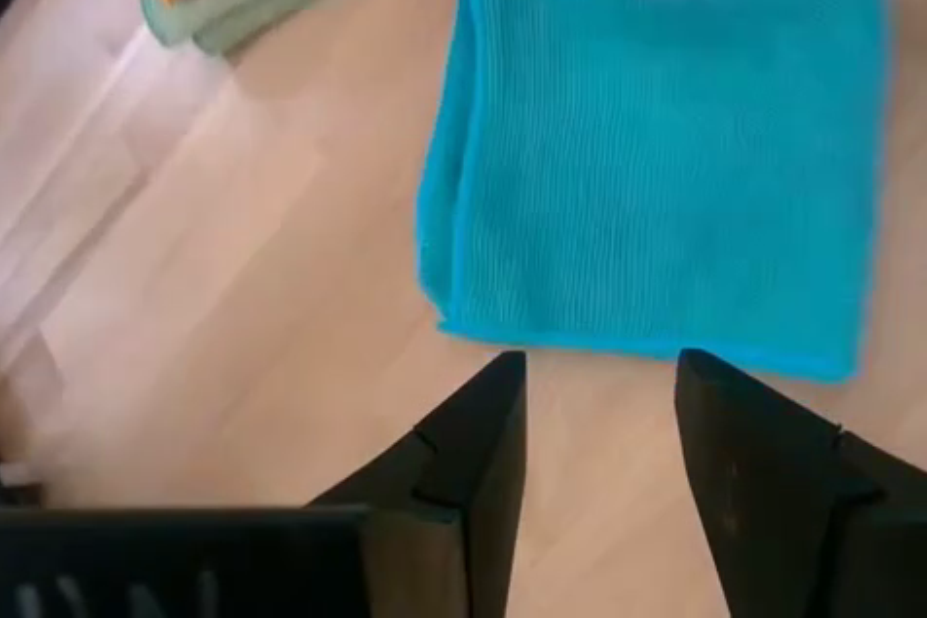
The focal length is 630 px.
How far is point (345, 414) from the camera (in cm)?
25.4
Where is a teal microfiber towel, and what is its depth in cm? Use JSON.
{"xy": [653, 172], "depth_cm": 21.6}
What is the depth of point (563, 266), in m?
0.224
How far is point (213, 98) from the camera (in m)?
0.334
